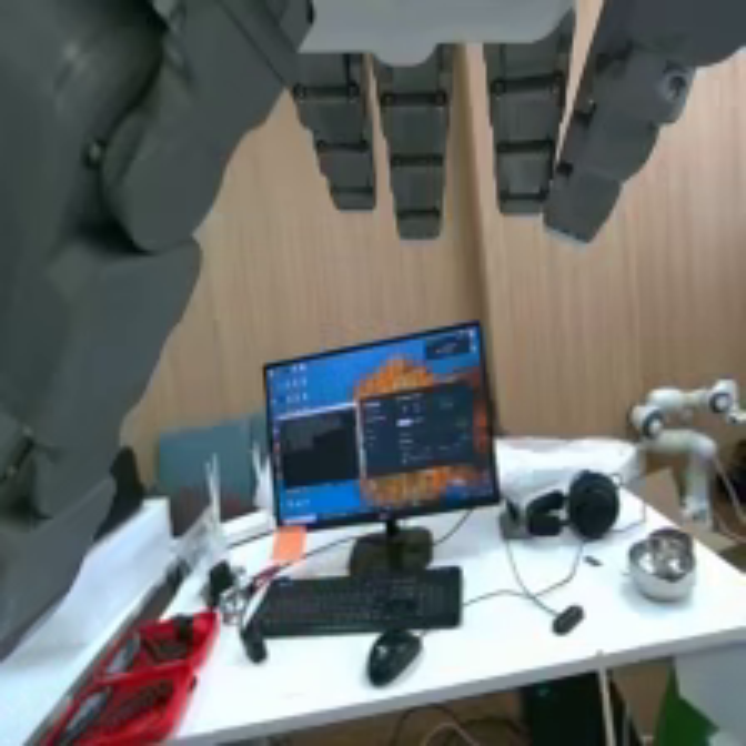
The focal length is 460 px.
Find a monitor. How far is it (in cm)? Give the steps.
Pixel: (387, 431)
Opposite edges: (269, 447), (491, 422)
Apparent size = sqrt((491 - 269)^2 + (447 - 422)^2) = 223 px
Physical size ≈ 54.5 cm
Distance from the camera = focal length * physical size / apparent size = 460 * 54.5 / 223 = 112.4 cm
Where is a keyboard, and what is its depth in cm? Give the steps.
Pixel: (424, 601)
Opposite edges: (260, 609), (460, 597)
Apparent size = sqrt((460 - 260)^2 + (609 - 597)^2) = 200 px
Physical size ≈ 43.0 cm
Distance from the camera = focal length * physical size / apparent size = 460 * 43.0 / 200 = 98.9 cm
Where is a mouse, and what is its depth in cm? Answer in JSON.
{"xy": [394, 651], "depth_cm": 76.8}
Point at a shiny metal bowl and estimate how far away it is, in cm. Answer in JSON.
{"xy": [661, 564], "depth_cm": 81.7}
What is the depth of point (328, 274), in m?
2.765
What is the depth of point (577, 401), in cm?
257.6
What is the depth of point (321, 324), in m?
2.786
